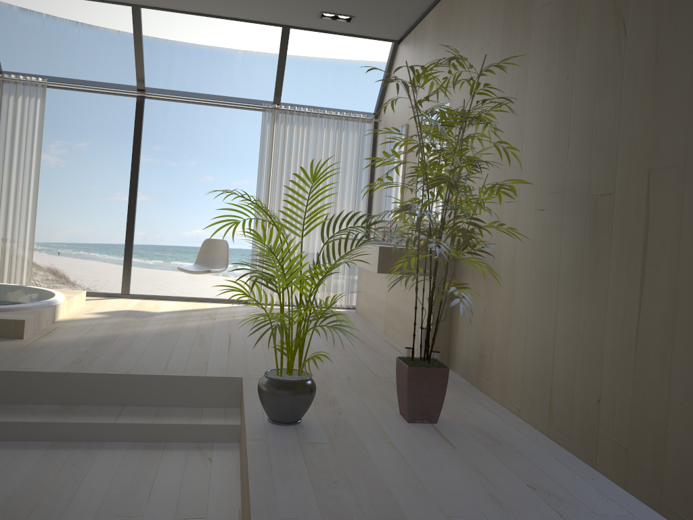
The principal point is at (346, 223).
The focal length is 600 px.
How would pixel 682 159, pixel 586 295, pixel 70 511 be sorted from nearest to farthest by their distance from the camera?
pixel 682 159, pixel 70 511, pixel 586 295

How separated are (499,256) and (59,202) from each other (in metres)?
14.1

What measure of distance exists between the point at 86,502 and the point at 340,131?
15.3 ft

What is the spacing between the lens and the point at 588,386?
245cm

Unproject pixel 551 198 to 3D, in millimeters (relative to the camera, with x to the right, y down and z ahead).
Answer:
(973, -123, 2848)

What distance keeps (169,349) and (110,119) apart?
13015mm

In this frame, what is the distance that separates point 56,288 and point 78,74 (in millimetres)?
5382

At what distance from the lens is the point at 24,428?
2877 millimetres

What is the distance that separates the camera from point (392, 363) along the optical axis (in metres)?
4.00

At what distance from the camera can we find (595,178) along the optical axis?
2.51m

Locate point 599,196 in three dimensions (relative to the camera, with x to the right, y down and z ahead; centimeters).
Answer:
(104, -11, 247)

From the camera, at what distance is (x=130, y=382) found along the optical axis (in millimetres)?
3226

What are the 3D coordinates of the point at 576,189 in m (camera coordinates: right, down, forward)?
(1.01, -0.15, 2.64)

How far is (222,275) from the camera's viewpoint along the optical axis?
16327 millimetres

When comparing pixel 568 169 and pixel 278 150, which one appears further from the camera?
pixel 278 150

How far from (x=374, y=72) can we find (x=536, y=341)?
47.2ft

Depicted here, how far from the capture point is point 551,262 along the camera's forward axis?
2802 mm

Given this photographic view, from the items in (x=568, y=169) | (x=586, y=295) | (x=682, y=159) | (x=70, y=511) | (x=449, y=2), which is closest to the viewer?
(x=682, y=159)

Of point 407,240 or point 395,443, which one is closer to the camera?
point 395,443

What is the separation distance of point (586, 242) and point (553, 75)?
883 millimetres

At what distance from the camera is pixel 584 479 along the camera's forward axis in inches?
88.6

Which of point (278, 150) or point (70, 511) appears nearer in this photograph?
point (70, 511)

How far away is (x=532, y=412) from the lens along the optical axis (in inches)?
113
